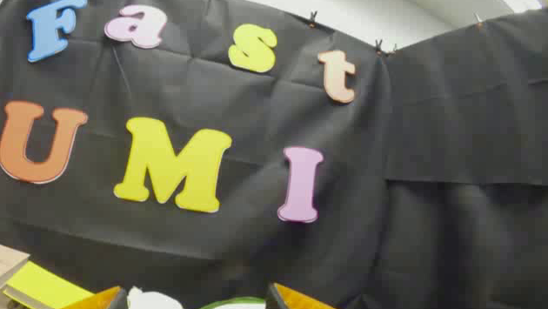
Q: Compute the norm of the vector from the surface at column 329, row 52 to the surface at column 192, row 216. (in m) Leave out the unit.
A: 1.032
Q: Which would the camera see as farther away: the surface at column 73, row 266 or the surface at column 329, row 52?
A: surface at column 329, row 52
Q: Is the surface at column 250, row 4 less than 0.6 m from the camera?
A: No
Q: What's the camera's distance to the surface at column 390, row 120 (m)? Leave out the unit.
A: 1.289
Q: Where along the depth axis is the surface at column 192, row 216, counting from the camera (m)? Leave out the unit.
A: 0.845
